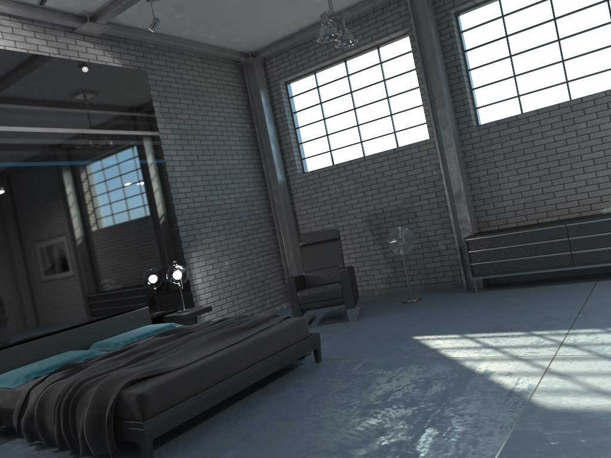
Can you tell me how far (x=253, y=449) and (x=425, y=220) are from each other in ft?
15.7

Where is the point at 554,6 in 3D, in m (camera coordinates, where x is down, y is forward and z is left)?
(-2.60, 6.18, -2.91)

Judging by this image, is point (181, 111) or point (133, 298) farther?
point (181, 111)

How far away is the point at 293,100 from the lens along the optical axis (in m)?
8.42

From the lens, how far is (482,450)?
2.51 m

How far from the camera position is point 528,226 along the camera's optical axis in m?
6.18

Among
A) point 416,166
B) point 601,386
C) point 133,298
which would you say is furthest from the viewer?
point 416,166

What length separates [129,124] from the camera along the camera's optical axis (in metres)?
6.29

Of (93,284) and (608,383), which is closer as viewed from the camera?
(608,383)

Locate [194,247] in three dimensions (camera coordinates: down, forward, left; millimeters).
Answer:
(241, 6999, 1472)

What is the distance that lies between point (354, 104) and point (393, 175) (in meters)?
1.27

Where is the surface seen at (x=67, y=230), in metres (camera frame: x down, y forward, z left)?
(0.02, 5.45, 2.45)

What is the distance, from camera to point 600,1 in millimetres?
5909

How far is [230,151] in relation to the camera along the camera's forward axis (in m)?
7.87

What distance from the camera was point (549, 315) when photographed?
4.70 m

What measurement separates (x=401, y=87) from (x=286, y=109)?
1.90m

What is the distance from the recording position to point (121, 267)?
5889mm

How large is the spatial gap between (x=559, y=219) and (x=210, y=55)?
5162 millimetres

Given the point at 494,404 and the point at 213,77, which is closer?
the point at 494,404

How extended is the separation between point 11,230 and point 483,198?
17.5ft

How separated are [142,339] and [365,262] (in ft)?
12.0

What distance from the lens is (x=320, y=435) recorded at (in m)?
3.08

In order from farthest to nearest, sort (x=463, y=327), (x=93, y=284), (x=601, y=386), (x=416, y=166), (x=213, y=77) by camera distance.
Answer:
(x=213, y=77) → (x=416, y=166) → (x=93, y=284) → (x=463, y=327) → (x=601, y=386)
